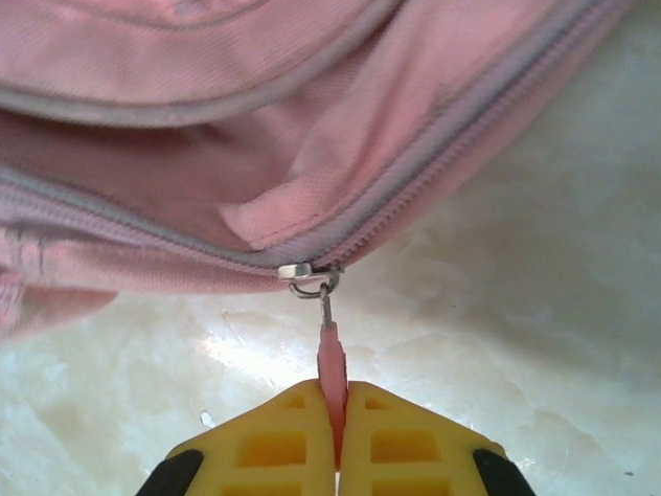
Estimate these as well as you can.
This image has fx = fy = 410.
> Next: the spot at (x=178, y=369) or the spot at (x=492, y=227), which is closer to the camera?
the spot at (x=492, y=227)
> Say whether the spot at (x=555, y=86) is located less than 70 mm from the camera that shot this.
no
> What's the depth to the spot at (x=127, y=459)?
177 mm
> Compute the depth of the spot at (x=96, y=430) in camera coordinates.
180 mm
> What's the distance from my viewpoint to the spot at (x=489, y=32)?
106 mm
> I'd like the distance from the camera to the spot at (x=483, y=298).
125 mm
